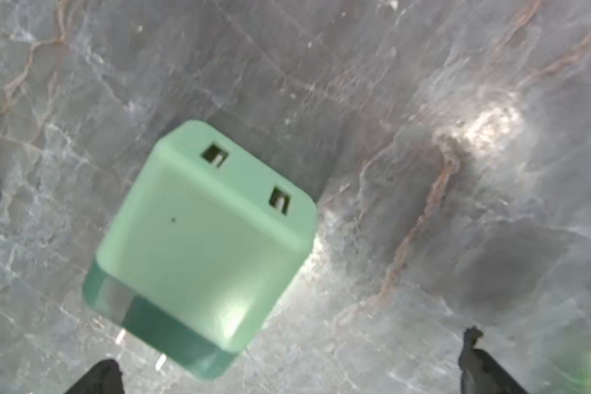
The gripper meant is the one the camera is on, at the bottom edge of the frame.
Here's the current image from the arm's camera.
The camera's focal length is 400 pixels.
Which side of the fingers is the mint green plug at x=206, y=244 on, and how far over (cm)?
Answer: left 1.9
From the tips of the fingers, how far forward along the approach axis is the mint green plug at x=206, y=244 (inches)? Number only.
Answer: 0.3
